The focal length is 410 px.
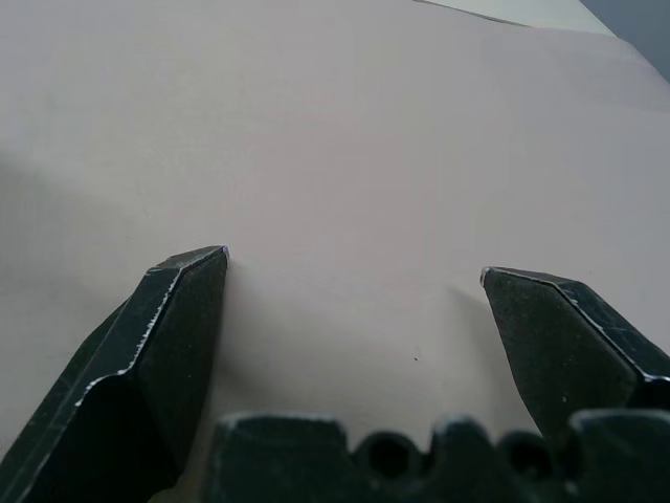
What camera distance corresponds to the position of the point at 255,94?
15.3 centimetres

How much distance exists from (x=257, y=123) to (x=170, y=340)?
9.8cm

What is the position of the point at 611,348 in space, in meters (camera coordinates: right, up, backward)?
(0.042, -0.015, -0.061)

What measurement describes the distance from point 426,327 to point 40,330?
8.7cm

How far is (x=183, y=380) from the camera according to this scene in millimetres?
68

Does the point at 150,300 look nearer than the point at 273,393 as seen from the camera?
Yes

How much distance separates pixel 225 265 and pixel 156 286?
0.034 meters

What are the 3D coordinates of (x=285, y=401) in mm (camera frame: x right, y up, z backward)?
(-9, -32, -88)

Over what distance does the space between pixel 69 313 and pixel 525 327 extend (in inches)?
3.78

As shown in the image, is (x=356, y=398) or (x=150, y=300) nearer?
(x=150, y=300)

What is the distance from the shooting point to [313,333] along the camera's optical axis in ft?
0.324

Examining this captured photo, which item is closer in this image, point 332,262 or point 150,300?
point 150,300

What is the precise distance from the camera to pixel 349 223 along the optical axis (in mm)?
123

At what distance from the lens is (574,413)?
0.067 m

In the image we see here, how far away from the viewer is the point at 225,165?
0.128 meters

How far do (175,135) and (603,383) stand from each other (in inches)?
5.02

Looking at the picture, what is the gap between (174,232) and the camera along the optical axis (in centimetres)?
10.9

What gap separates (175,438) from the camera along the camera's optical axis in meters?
0.064

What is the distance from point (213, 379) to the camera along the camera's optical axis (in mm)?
85

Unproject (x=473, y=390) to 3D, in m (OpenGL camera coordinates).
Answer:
(0.034, -0.033, -0.098)
